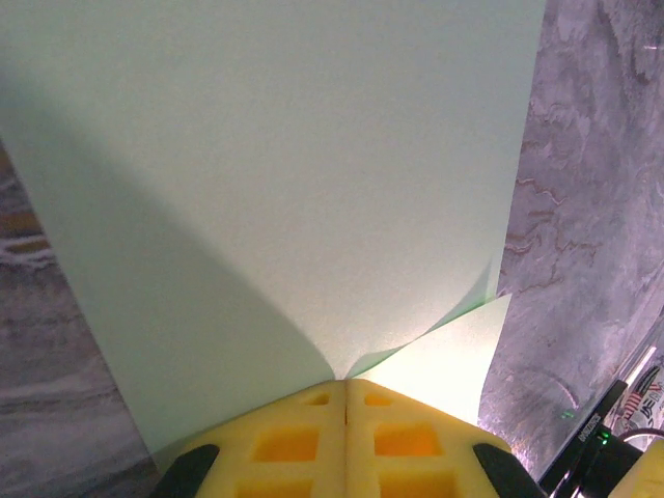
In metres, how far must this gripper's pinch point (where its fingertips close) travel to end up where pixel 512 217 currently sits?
0.076

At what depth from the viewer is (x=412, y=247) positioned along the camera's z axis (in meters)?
0.094

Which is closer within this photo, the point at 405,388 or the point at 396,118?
the point at 396,118

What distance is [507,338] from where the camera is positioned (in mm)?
157

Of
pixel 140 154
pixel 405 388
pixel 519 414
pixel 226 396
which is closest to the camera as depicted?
pixel 140 154

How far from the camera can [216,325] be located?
0.065 metres

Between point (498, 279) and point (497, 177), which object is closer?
point (497, 177)

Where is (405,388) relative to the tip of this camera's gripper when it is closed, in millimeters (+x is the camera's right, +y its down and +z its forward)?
(18, 4, 21)

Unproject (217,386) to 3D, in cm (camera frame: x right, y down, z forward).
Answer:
(-2.0, 2.3, 6.9)

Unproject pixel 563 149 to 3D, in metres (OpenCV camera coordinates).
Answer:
(0.076, -0.033, 0.135)

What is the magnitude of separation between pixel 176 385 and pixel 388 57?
0.065m

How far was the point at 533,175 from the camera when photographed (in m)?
0.126

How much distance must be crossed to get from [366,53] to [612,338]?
34.9cm

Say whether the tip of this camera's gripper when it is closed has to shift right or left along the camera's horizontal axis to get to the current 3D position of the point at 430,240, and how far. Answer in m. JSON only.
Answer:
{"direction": "right", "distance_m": 0.021}

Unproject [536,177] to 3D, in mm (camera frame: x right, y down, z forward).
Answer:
(63, -23, 128)

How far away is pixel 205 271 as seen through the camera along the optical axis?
6.0 centimetres

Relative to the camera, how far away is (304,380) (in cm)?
8.4

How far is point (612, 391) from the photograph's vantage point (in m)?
0.415

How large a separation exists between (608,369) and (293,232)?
39.9cm

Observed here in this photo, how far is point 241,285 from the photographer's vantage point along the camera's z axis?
0.215 ft

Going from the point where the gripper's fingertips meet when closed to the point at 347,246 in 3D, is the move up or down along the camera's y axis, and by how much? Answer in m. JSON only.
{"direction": "up", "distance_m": 0.036}

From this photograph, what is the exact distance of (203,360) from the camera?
65 mm

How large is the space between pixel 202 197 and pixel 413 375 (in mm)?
82

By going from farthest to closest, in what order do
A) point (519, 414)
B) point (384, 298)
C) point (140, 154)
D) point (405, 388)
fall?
point (519, 414) > point (405, 388) > point (384, 298) > point (140, 154)

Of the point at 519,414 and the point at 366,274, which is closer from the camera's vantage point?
the point at 366,274

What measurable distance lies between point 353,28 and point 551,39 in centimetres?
7.2

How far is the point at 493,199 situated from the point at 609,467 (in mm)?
364
